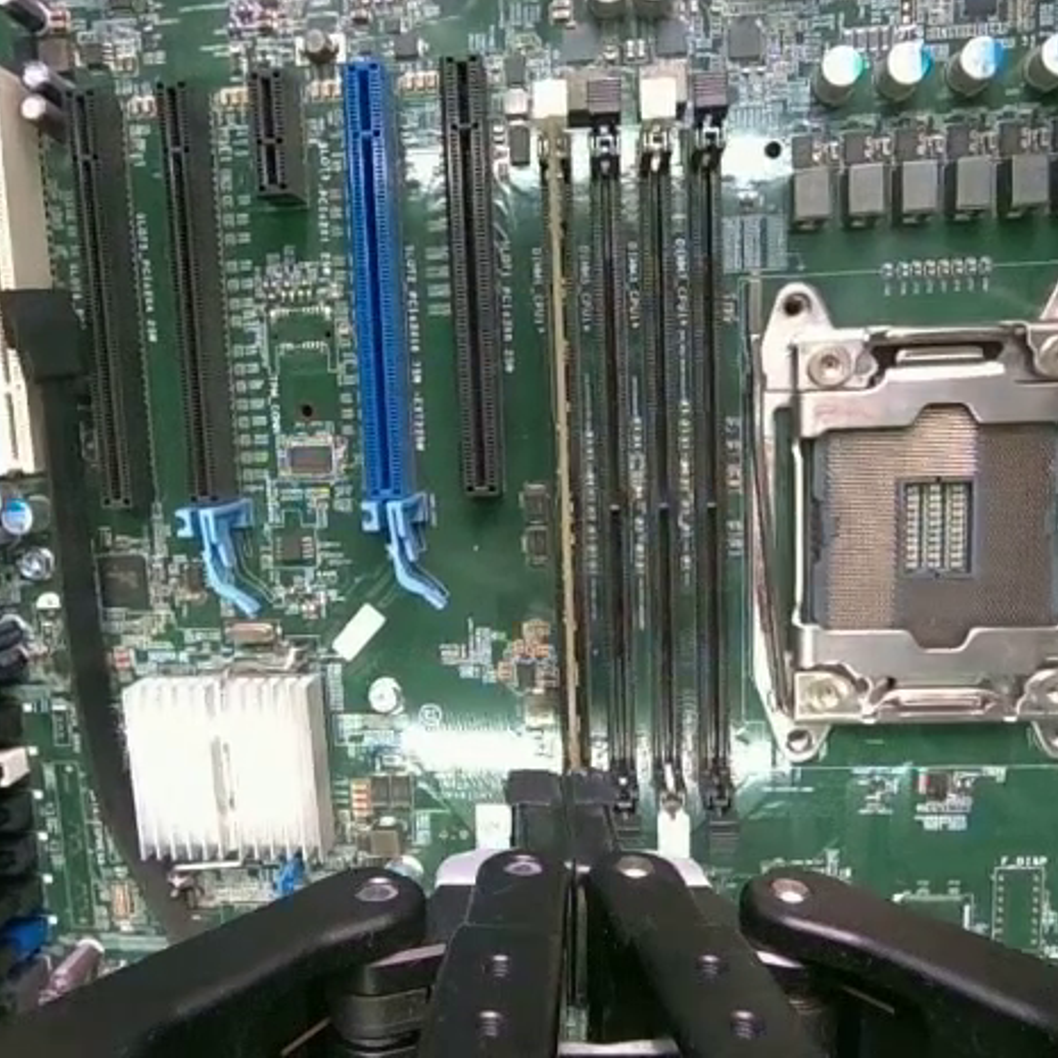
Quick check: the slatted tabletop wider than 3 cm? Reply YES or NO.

The camera can't see the slatted tabletop from here.

